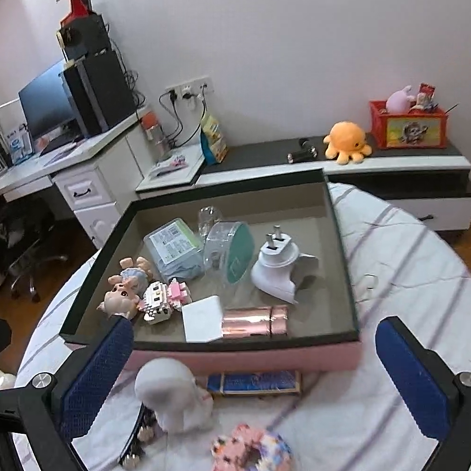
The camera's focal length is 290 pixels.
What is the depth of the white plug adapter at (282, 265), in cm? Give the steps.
True size: about 5.3 cm
Edge pixels: (265, 292), (296, 245)
Apparent size = sqrt((296 - 265)^2 + (292 - 245)^2) = 56 px
Distance = focal length * true size / apparent size = 290 * 5.3 / 56 = 27.4 cm
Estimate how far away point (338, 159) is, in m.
1.08
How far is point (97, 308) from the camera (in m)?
0.29
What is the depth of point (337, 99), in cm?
120.6
